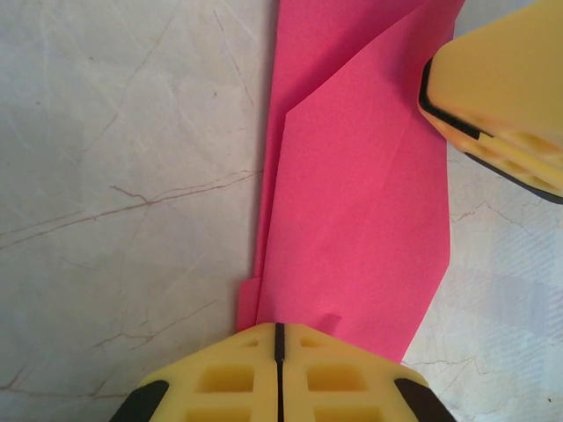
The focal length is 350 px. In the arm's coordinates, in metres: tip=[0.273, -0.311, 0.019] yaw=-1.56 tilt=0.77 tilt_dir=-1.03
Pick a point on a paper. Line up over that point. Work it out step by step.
Paper: at (353, 251)
Going straight down, the gripper lands at: (273, 339)
Error right in the picture: about 0.030 m
Error up in the picture: about 0.021 m
Picture right, in the arm's axes = (cos(yaw), sin(yaw)) = (cos(-1.56), sin(-1.56)) = (0.011, -1.000)
Picture up, in the arm's axes = (-sin(yaw), cos(yaw)) = (1.000, 0.011)
Move = error right * picture right + error up * picture up = 0.030 * (0.011, -1.000) + 0.021 * (1.000, 0.011) = (0.021, -0.030) m
Goal = tip + move = (0.273, -0.311) + (0.021, -0.030) = (0.294, -0.341) m
Distance to move = sqrt(0.021^2 + (-0.030)^2) = 0.037 m
Lined up before moving (within 0.02 m)? 0.037 >= 0.02, so no
